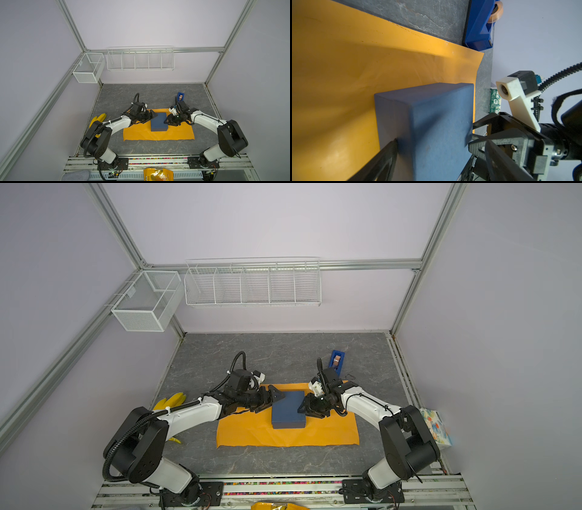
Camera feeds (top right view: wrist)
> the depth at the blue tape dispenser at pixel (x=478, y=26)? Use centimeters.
26
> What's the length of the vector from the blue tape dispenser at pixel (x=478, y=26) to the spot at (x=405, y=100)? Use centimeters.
27
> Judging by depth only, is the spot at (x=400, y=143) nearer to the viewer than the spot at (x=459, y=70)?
yes
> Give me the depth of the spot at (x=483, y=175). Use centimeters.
38
